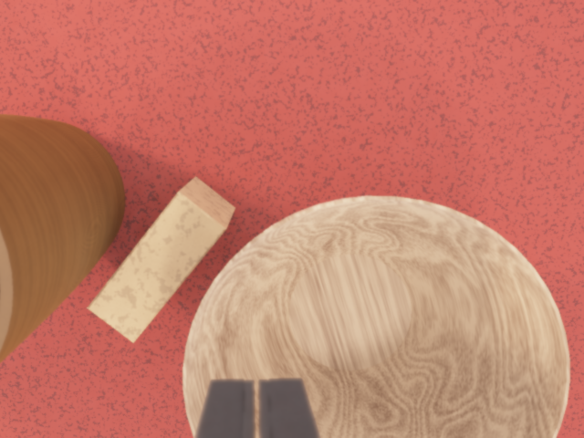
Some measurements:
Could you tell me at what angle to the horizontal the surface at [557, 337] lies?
82°
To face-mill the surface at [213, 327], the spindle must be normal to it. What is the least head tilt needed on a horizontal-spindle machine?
23°
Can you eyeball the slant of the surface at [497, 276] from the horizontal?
66°
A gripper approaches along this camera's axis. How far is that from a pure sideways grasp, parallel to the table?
79°
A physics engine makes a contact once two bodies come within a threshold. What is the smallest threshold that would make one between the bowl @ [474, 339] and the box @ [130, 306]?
0.6 inches
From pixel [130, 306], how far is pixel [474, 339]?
6.4 inches
